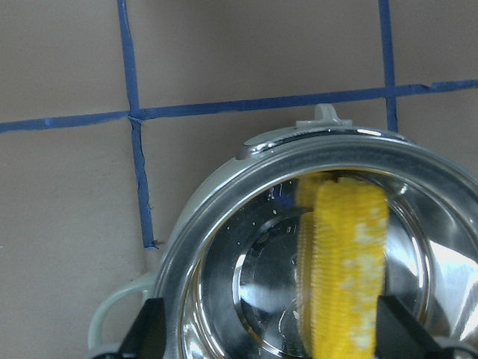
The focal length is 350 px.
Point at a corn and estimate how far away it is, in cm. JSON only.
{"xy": [340, 254], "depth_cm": 22.8}
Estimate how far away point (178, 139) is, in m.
0.338
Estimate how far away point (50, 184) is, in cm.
33.4
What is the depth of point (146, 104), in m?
0.332
